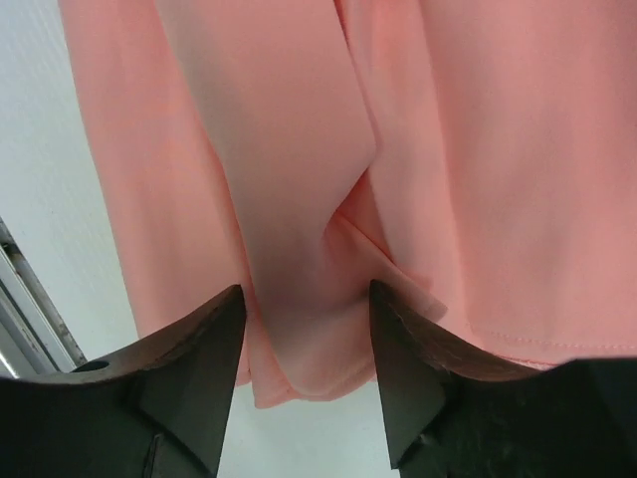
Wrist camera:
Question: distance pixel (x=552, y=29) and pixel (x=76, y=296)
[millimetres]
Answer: Best guess: 208 millimetres.

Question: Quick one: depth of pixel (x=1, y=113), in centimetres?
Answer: 14.3 centimetres.

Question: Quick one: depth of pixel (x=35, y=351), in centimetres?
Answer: I'd estimate 19.7 centimetres.

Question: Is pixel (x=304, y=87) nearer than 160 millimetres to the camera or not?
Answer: yes

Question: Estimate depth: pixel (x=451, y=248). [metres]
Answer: Approximately 0.141 metres.

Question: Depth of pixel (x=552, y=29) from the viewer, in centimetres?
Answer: 11.6 centimetres from the camera.

